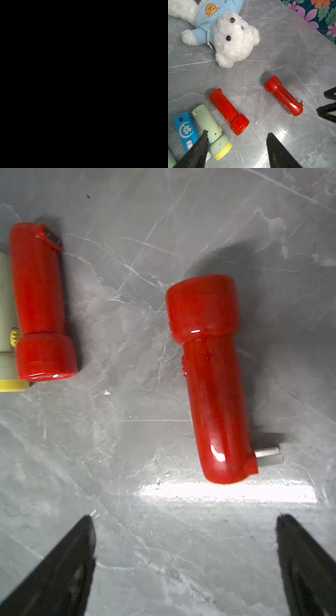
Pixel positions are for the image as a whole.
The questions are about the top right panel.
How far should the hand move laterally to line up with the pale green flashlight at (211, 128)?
Left 6.5 cm.
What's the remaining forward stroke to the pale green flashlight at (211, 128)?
9.0 cm.
